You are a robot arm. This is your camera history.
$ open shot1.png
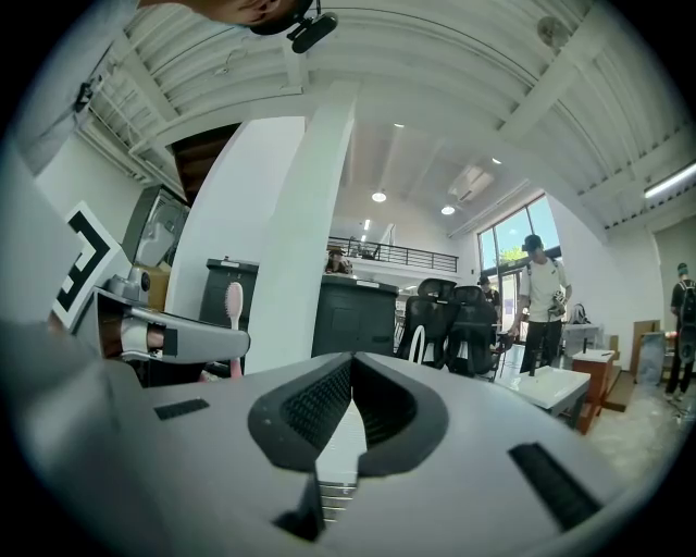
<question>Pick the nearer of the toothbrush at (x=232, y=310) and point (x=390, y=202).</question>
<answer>The toothbrush at (x=232, y=310).</answer>
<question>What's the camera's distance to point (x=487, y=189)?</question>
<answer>Around 4250 mm.</answer>
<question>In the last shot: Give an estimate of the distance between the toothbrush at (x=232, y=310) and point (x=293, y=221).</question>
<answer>Around 551 mm.</answer>
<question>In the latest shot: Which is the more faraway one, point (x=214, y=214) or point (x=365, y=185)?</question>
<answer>Point (x=365, y=185).</answer>
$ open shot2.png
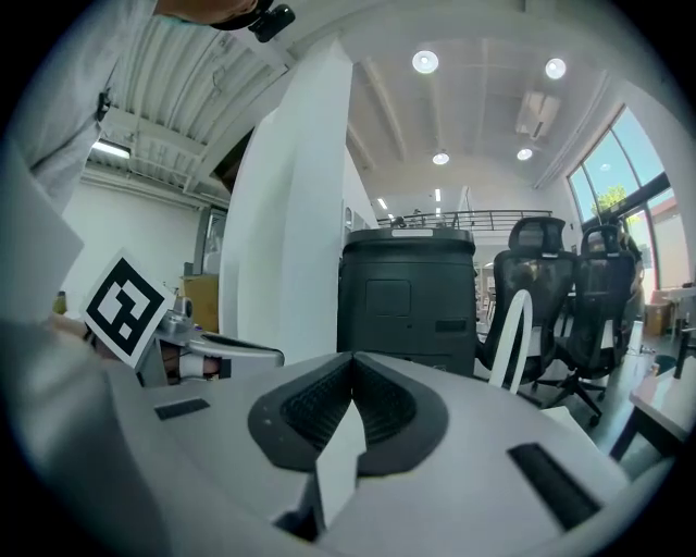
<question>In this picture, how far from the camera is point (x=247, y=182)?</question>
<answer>Around 1079 mm.</answer>
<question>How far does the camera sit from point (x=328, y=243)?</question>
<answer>Around 512 mm.</answer>
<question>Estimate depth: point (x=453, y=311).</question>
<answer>Around 499 mm.</answer>
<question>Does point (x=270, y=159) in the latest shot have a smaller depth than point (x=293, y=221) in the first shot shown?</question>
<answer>Yes.</answer>
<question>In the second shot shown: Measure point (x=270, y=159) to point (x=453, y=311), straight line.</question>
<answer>Around 785 mm.</answer>
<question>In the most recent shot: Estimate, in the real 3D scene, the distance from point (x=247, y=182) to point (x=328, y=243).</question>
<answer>Around 1135 mm.</answer>
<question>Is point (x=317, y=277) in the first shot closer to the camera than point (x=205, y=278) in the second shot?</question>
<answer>Yes.</answer>
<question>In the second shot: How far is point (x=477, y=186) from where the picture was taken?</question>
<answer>Around 4244 mm.</answer>
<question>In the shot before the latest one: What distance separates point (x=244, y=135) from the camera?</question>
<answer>Around 1031 mm.</answer>
